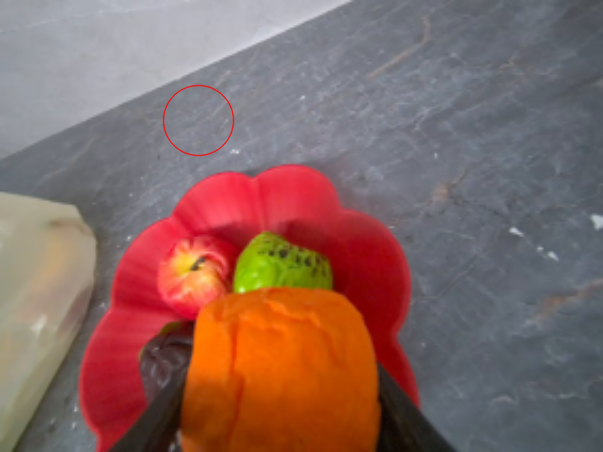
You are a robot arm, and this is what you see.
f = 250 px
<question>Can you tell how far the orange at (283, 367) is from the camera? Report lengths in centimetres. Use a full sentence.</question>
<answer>The image puts the orange at (283, 367) at a depth of 6.7 cm.</answer>
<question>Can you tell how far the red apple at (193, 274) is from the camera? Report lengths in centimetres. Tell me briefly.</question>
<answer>The depth of the red apple at (193, 274) is 17.9 cm.</answer>
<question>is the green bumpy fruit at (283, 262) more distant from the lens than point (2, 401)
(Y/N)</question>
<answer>N</answer>
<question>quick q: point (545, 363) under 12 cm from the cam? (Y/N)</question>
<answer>N</answer>
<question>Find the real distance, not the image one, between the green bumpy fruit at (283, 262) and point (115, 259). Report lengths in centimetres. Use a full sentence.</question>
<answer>The distance from the green bumpy fruit at (283, 262) to point (115, 259) is 26.1 cm.</answer>
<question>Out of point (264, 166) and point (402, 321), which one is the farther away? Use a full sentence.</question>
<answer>Of point (264, 166) and point (402, 321), the one farther from the camera is point (264, 166).</answer>
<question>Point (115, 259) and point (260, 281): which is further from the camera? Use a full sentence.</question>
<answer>Checking point (115, 259) against point (260, 281), the farther from the camera turns out to be point (115, 259).</answer>
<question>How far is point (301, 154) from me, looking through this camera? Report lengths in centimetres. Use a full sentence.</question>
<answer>Seen from the camera, point (301, 154) lies at a depth of 29.1 cm.</answer>
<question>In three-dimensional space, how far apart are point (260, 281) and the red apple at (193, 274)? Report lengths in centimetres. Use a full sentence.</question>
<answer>The estimated distance from the red apple at (193, 274) to point (260, 281) is 5.5 cm.</answer>
